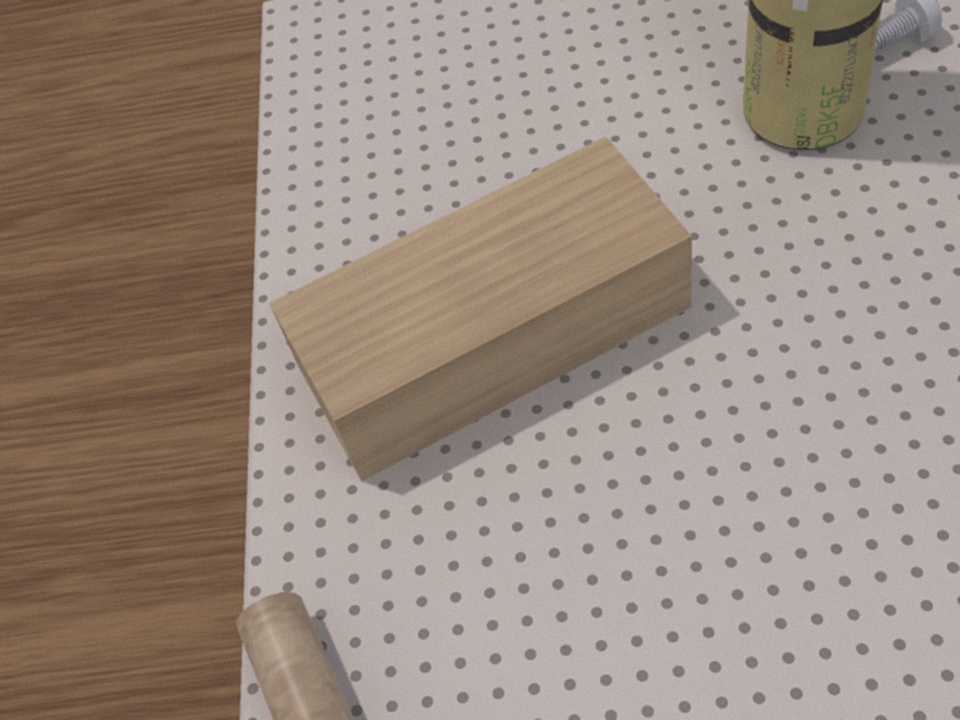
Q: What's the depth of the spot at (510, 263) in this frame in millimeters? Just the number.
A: 484
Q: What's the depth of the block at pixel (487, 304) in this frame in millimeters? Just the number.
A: 474
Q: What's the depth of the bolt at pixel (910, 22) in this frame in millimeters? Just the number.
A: 569
